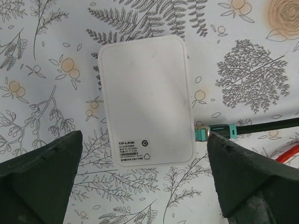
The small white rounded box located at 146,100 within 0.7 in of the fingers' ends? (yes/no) No
